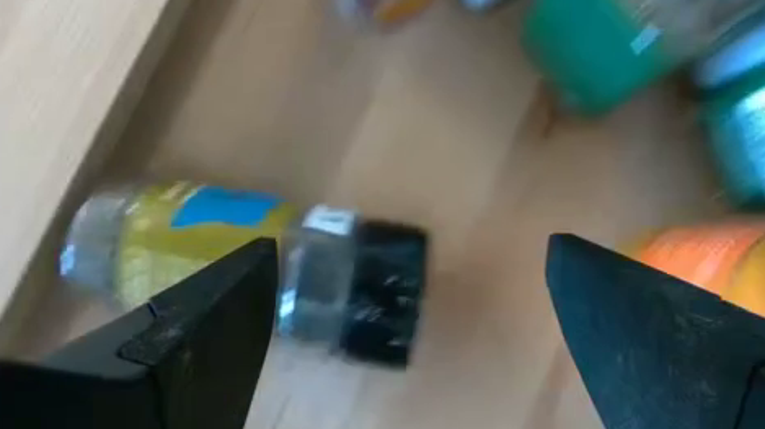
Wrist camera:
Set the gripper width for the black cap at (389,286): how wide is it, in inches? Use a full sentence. The black cap at (389,286) has a width of 0.7 in.
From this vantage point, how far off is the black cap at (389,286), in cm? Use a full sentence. The camera sees the black cap at (389,286) at a depth of 13.9 cm.
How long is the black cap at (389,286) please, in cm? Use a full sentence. The longest measurement of the black cap at (389,286) is around 3.7 cm.
